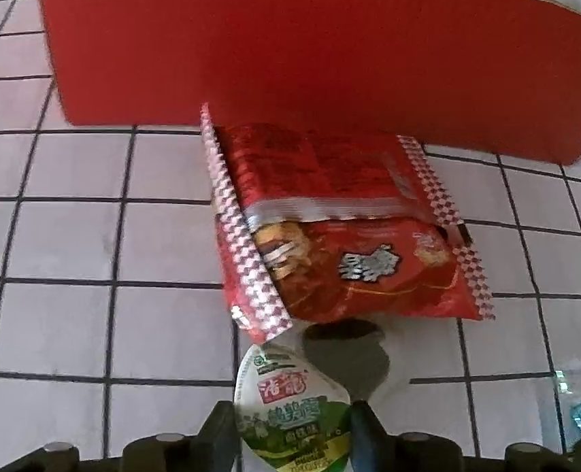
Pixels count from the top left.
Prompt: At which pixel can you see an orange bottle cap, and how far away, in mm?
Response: I can't see the orange bottle cap here.

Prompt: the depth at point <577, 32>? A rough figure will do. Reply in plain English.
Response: The depth is 172 millimetres.

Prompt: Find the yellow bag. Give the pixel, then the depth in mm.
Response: I can't find the yellow bag in this picture.

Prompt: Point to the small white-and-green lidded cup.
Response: <290, 417>

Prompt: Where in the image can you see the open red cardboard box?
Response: <332, 42>

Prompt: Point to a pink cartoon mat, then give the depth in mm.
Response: I can't find the pink cartoon mat in this picture.

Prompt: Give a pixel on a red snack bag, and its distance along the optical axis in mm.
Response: <337, 226>, 171 millimetres

